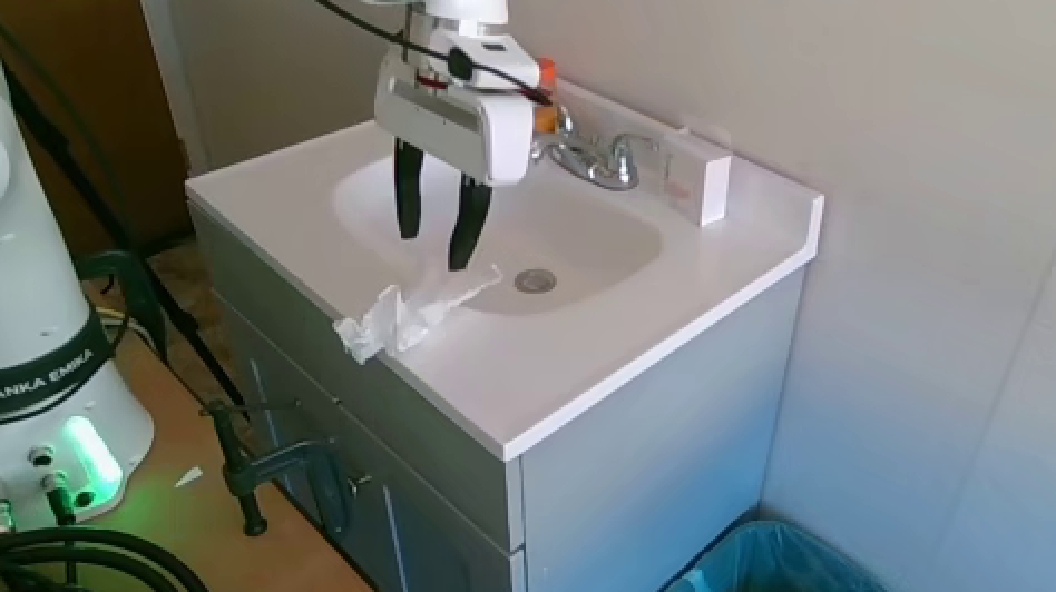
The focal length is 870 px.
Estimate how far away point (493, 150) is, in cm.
71.7
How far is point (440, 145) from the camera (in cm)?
77.3
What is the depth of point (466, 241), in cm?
79.2
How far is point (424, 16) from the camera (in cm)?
72.4
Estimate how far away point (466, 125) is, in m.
0.74
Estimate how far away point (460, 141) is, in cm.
75.1
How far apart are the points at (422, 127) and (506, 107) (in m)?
0.11
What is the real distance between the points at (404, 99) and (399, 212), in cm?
11.1
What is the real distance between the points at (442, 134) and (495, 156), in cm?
7.8
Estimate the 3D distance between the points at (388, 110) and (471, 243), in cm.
15.5
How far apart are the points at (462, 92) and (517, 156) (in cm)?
6.9
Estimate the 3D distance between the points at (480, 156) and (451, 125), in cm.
4.9
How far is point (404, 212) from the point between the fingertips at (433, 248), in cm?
4.7
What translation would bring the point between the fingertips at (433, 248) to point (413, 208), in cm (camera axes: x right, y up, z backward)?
-2.3, 4.0, -1.5
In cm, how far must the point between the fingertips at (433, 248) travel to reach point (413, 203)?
5.1
